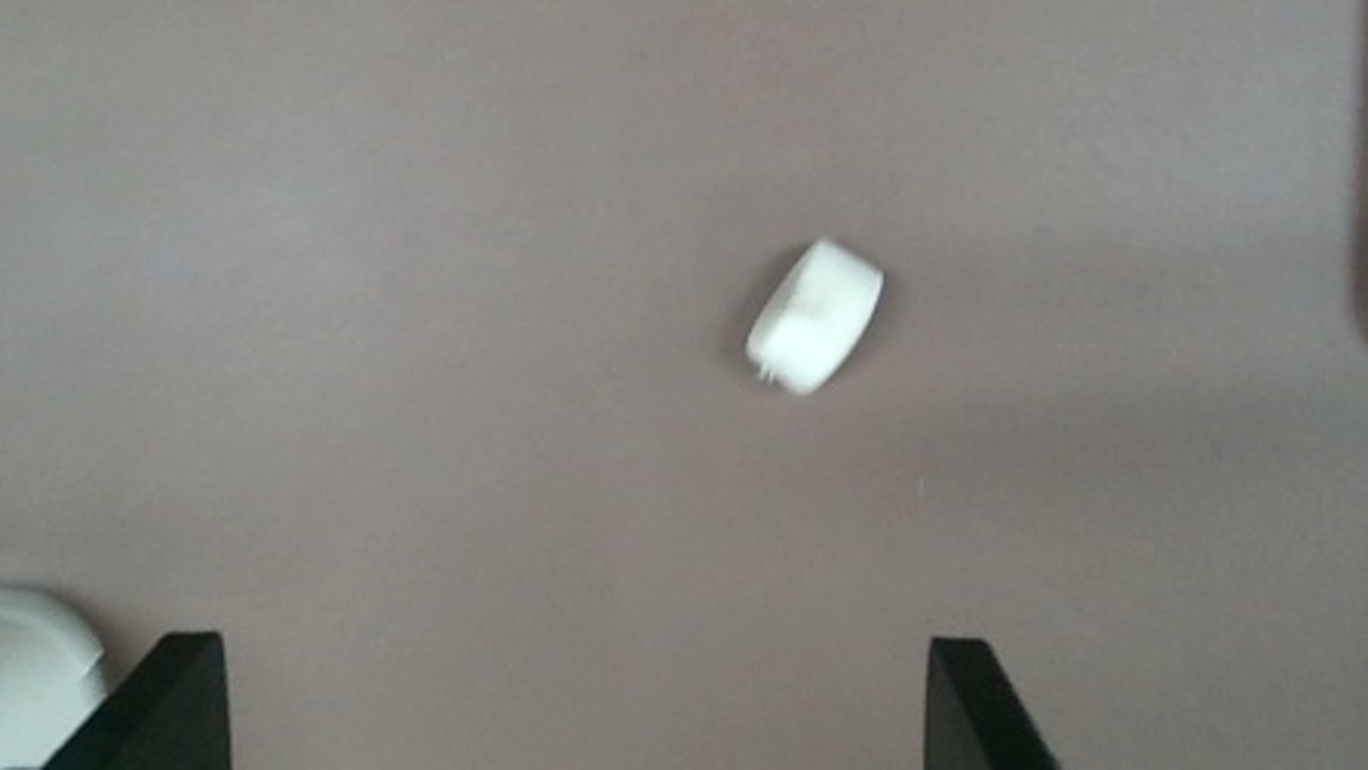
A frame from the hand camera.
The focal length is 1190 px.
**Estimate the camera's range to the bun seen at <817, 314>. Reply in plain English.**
About 50 cm from the camera.

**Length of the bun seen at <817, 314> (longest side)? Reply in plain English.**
7 cm or so.

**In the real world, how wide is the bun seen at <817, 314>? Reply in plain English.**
It measures about 4 cm.

